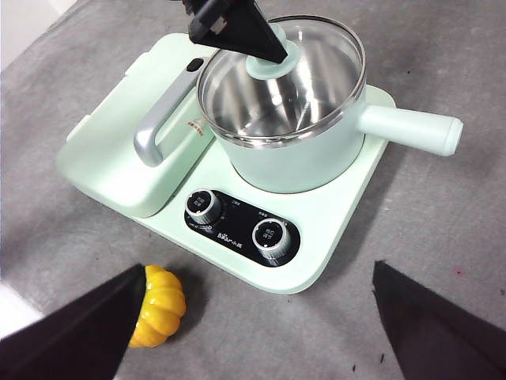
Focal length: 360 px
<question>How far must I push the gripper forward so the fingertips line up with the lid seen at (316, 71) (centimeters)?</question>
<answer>Around 24.7 cm forward.</answer>
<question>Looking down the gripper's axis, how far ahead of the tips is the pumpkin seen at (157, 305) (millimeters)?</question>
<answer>Approx. 180 mm.</answer>
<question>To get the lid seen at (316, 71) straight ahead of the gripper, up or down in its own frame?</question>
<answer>Shift up.</answer>
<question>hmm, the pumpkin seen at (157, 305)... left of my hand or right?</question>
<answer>Looks like left.</answer>
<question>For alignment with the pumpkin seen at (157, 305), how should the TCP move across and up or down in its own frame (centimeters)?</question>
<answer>Shift 9.9 cm left and 15.9 cm down.</answer>
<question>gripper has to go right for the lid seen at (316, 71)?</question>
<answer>yes</answer>
